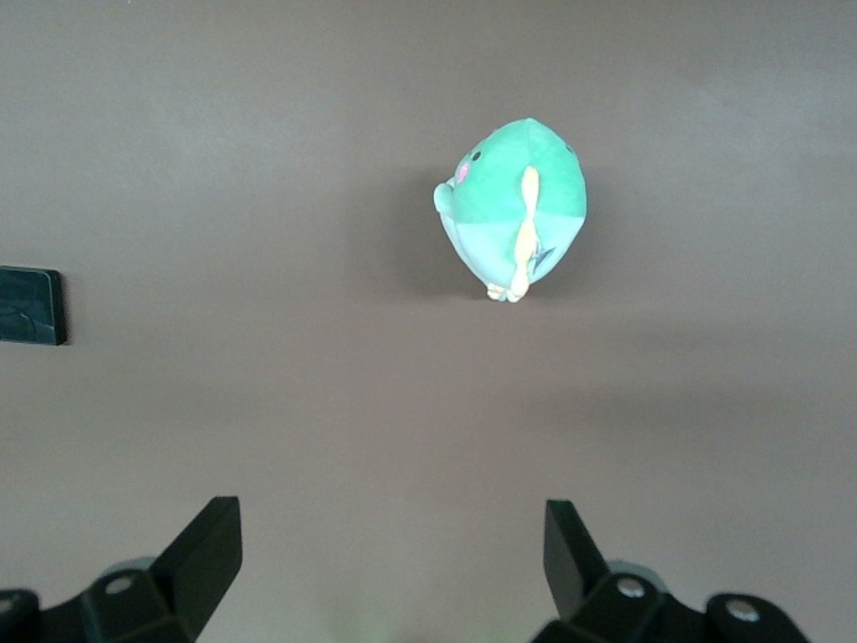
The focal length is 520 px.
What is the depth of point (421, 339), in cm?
57.6
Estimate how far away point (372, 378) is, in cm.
58.8
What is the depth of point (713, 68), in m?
0.508
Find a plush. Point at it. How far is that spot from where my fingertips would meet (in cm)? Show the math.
Where the fingertips would meet: pixel (397, 512), depth ~ 16.4 cm
Plush: pixel (510, 206), depth ~ 36.9 cm
Forward = object depth - fingertip depth = 36.9 - 16.4 = 20.5 cm
Right of the fingertips ~ 6.7 cm
Down from the fingertips ~ -14.3 cm
Distance = sqrt(forward**2 + right**2 + down**2) = sqrt(20.5**2 + 6.7**2 + (-14.3)**2) = 25.9 cm
